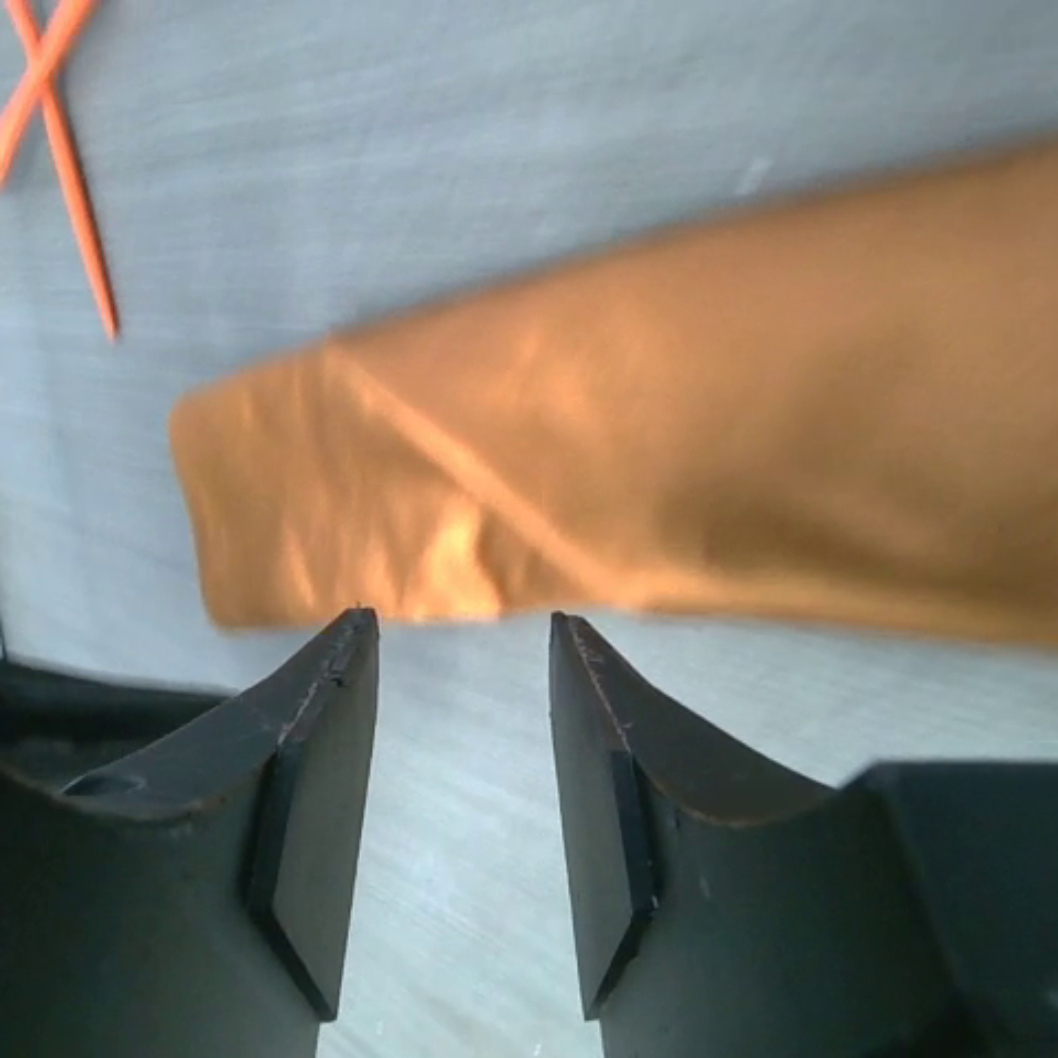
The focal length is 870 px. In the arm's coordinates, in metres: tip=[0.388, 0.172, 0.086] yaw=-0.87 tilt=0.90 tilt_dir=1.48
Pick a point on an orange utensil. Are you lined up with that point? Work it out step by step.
Orange utensil: pixel (58, 131)
Where the gripper would land, going straight down: (620, 562)
Gap right in the image ≈ -0.261 m
Gap up in the image ≈ 0.113 m
Image right, in the arm's axes = (cos(yaw), sin(yaw)) = (cos(-0.87), sin(-0.87)) = (0.645, -0.764)
Image up, in the arm's axes = (-sin(yaw), cos(yaw)) = (0.764, 0.645)
Move = gap right × image right + gap up × image up = -0.261 × (0.645, -0.764) + 0.113 × (0.764, 0.645) = (-0.082, 0.272) m
Target = tip + move = (0.388, 0.172) + (-0.082, 0.272) = (0.306, 0.444) m
Distance to move = √((-0.082)² + 0.272²) = 0.284 m
Lined up (within 0.02 m)? 0.284 ≥ 0.02, so no
